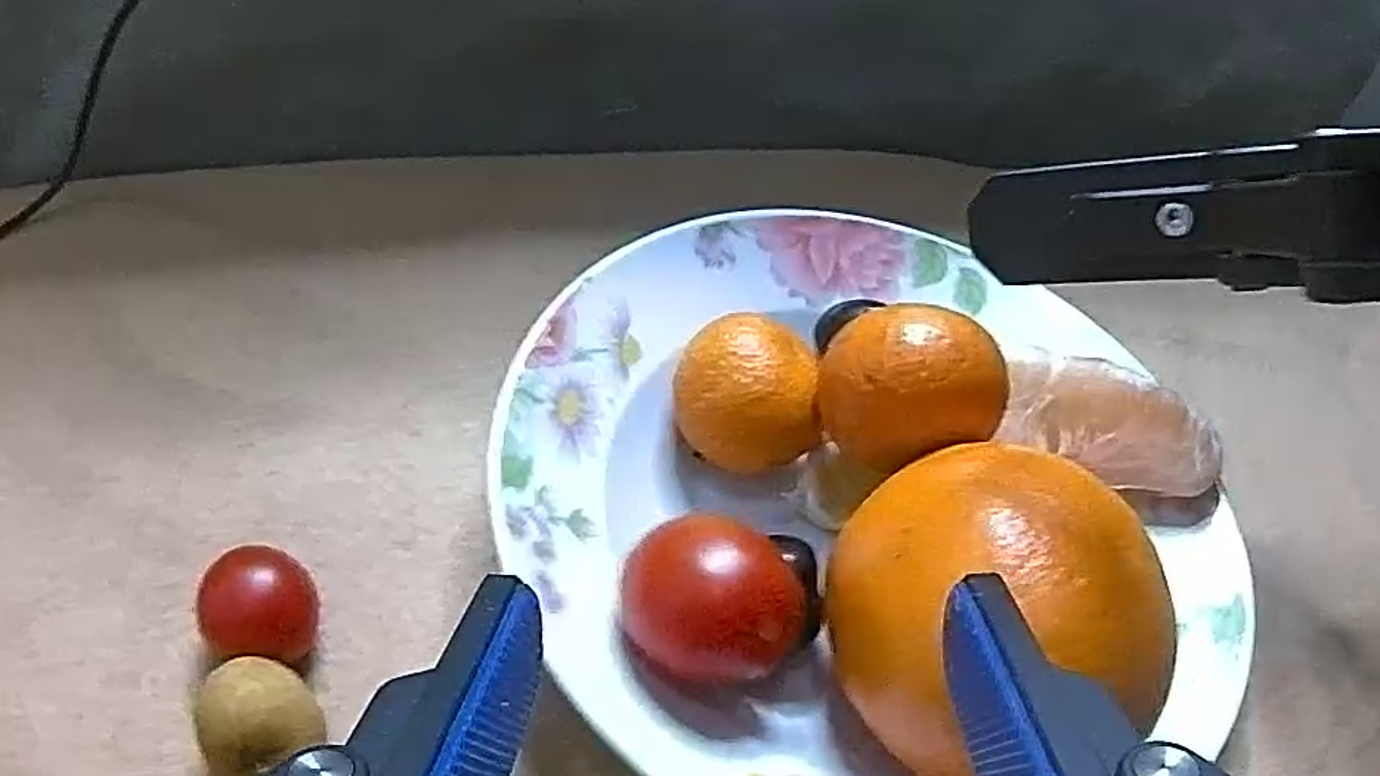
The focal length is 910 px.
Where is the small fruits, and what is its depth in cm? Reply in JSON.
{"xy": [256, 602], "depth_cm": 14.7}
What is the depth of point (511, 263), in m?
0.252
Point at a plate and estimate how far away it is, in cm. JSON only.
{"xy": [556, 414], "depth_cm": 18.7}
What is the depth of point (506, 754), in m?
0.098
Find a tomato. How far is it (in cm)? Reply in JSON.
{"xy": [714, 594], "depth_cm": 15.1}
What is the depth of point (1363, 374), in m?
0.320
